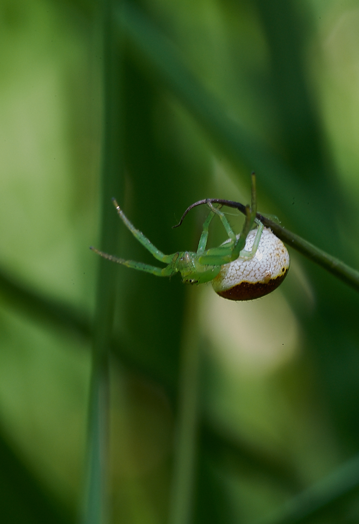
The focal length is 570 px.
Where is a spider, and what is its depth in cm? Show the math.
Pixel: (225, 261)
Edge pixels: (91, 247), (288, 261)
Size in the image = sqrt((288 - 91)**2 + (261 - 247)**2) = 197 px
Real size ~ 1.5 cm
Distance = focal length * real size / size in the image = 570 * 1.5 / 197 = 4.3 cm
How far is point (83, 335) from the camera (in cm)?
6.0
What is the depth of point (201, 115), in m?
0.05
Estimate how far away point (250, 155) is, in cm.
5.1
